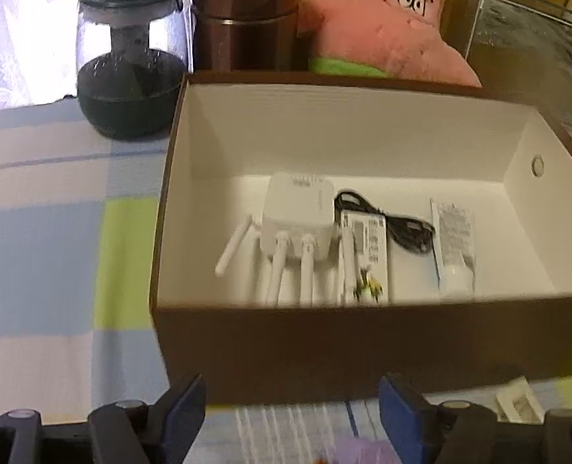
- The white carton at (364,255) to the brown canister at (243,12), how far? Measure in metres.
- 0.257 m
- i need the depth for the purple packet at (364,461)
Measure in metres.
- 0.290 m
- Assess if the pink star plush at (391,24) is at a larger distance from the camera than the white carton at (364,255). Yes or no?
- yes
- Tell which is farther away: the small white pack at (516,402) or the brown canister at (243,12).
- the brown canister
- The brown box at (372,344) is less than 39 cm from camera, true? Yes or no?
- yes
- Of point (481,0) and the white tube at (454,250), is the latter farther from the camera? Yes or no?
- no
